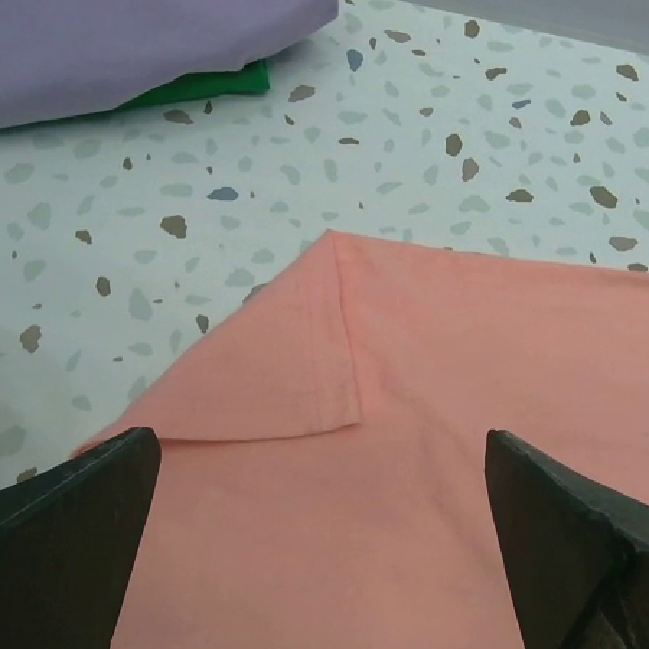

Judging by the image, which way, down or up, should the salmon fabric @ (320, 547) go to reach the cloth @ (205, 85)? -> up
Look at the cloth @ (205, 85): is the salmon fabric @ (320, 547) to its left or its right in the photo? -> right
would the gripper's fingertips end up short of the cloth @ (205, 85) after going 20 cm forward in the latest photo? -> Yep.
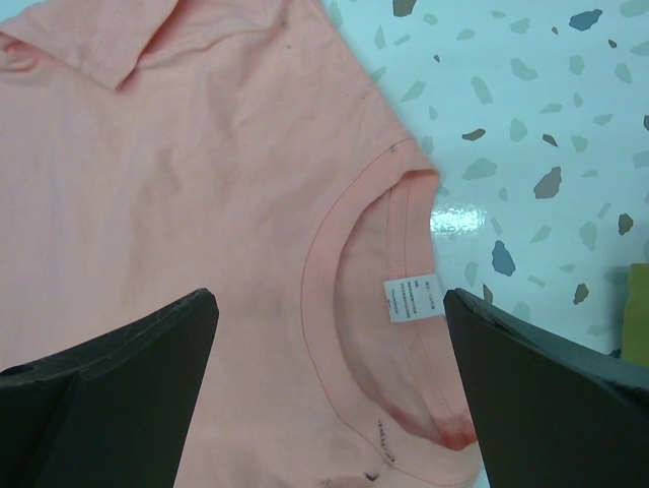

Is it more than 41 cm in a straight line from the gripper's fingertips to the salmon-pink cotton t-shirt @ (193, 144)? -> Nope.
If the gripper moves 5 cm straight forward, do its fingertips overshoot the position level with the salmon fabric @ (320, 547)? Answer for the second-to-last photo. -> Yep.
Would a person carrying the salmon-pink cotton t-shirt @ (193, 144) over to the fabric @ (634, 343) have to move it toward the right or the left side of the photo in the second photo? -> right
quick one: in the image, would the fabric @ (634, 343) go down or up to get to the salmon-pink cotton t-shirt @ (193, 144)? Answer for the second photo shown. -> up
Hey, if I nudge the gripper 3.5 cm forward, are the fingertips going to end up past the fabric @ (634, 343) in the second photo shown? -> Yep.
